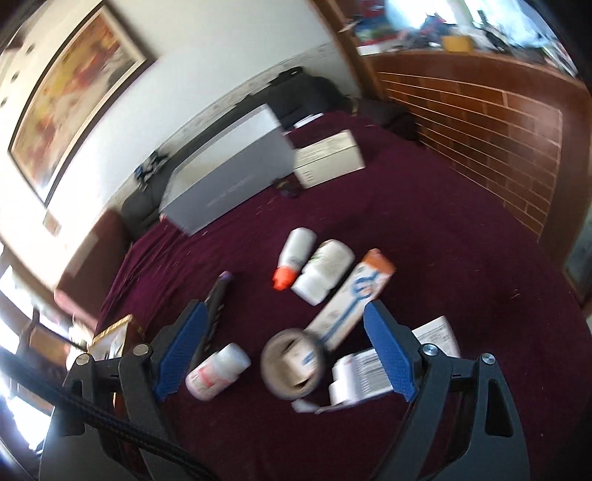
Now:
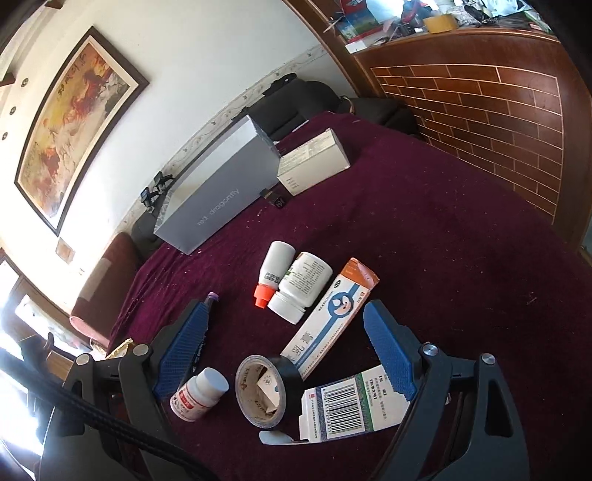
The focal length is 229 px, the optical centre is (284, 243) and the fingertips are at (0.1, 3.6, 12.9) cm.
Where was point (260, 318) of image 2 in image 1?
[280, 297]
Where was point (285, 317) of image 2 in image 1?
[311, 296]
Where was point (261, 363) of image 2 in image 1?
[291, 336]
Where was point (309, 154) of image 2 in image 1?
[328, 151]
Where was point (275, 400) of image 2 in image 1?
[305, 370]
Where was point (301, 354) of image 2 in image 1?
[329, 329]
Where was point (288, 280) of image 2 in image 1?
[318, 263]
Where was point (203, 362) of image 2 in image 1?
[219, 341]
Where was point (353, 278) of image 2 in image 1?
[374, 265]
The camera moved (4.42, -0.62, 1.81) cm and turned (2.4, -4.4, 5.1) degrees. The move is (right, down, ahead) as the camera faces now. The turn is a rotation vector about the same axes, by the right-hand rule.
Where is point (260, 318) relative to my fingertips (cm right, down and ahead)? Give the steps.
Match in image 1: (280, 297)
Lens distortion: small
Without the rotation = (280, 297) rotated by (-2.4, 4.4, -5.1) degrees = (303, 307)
Shift in x = 303 - 260 = 43 px
Pixels from centre = 303 - 284 = 19 px
Depth = (focal length * move right - pixels from centre * move ahead) / shift = (229 * 4.42 - 19 * 1.81) / 43 = (1012.18 - 34.39) / 43 = 977.79 / 43 = 22.7 cm
Right of the camera ~ -2.5 cm
Down from the camera ~ 7.7 cm
Offset = (right, down, depth) - fingertips = (-2.5, 7.7, 22.7) - (0.1, 3.6, 12.9) = (-2.6, 4.1, 9.8) cm
Is that point where the fingertips would close? no
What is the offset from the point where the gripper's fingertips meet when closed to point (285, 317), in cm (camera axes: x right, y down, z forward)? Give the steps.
Match in image 1: (311, 296)
Lens distortion: small
Without the rotation = (311, 296) rotated by (-2.4, 4.4, -5.1) degrees = (335, 303)
Shift in x = 335 - 285 = 50 px
Pixels from centre = 335 - 284 = 51 px
Depth = (focal length * move right - pixels from centre * move ahead) / shift = (229 * 4.42 - 51 * 1.81) / 50 = (1012.18 - 92.31) / 50 = 919.87 / 50 = 18.4 cm
Right of the camera ~ 0.1 cm
Down from the camera ~ 6.1 cm
Offset = (right, down, depth) - fingertips = (0.1, 6.1, 18.4) - (0.1, 3.6, 12.9) = (0.0, 2.5, 5.5) cm
Is that point where the fingertips would close? no
